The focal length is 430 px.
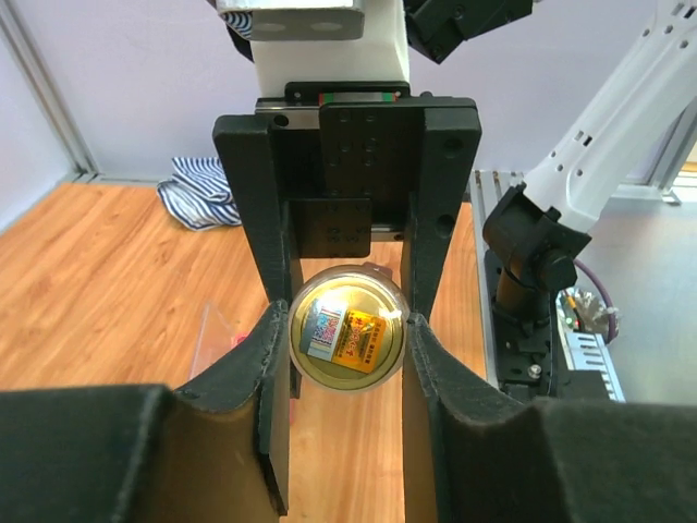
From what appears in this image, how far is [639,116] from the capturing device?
1.065 feet

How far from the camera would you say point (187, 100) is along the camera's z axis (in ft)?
2.335

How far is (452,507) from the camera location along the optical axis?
0.061 meters

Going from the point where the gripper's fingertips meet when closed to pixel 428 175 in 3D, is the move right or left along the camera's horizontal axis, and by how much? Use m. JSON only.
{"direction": "right", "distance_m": 0.029}

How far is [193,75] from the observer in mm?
681

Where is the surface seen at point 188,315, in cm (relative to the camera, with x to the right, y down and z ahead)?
(-19.9, 6.0, 50.7)

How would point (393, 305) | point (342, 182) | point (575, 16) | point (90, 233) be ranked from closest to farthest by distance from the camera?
point (393, 305), point (342, 182), point (575, 16), point (90, 233)

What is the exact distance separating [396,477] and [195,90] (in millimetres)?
652

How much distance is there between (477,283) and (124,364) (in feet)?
1.371

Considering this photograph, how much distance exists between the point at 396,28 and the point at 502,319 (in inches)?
15.07

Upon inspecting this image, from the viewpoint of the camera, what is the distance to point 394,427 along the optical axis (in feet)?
1.299

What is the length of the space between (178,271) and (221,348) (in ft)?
0.604

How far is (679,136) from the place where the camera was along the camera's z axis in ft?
2.017

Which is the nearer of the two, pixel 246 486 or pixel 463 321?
pixel 246 486

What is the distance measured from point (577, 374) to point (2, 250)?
775mm

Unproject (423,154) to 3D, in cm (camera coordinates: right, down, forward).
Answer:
(2.5, -4.1, 15.9)

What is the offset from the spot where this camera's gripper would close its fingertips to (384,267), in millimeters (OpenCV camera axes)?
(37, -16, 375)

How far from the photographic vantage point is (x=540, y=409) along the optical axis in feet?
0.110

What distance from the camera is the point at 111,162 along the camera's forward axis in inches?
32.21

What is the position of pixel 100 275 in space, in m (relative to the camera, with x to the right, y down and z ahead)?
(-0.342, 0.013, 0.566)

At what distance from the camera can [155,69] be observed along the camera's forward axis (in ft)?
2.240

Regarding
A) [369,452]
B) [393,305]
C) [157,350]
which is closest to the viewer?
[393,305]

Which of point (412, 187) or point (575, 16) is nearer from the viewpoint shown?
point (412, 187)

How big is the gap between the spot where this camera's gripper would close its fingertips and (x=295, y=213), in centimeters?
7.5

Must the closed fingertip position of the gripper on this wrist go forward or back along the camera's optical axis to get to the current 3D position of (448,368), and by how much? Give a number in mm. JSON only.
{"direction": "back", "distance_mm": 58}

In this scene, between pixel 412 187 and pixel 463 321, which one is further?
pixel 463 321

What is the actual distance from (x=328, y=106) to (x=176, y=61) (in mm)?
639
